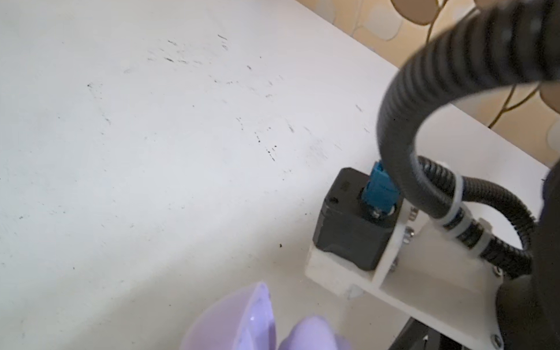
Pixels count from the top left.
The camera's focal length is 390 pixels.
The surface at column 79, row 337 and the surface at column 303, row 134 differ in depth, and the closer of them is the surface at column 79, row 337.
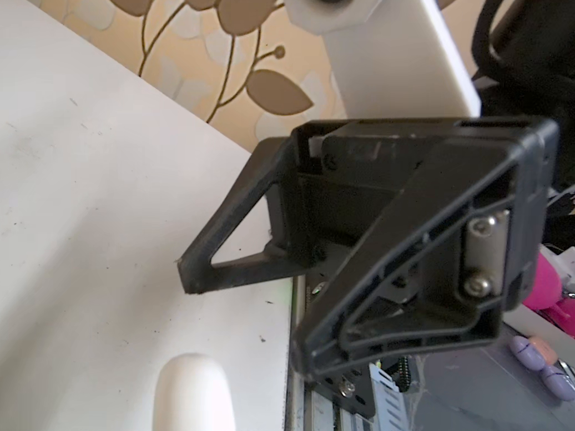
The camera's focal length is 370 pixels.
The surface at column 408, row 32 and the surface at column 92, row 359 differ in depth, and the closer of them is the surface at column 408, row 32.
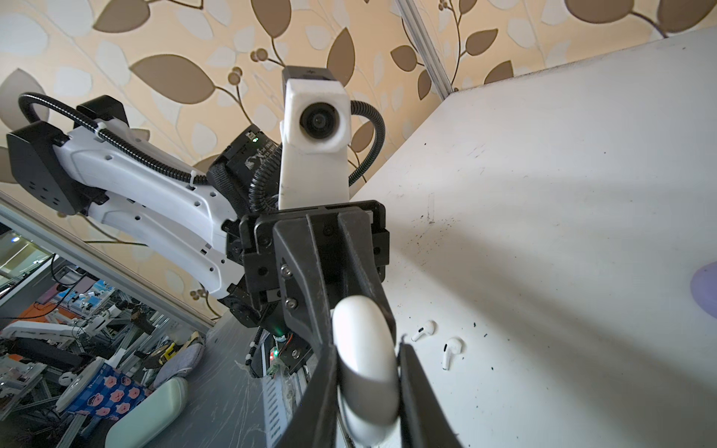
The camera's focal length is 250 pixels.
The surface at column 527, row 179 and the surface at column 334, row 259 differ in depth, and the closer of them is the surface at column 334, row 259.
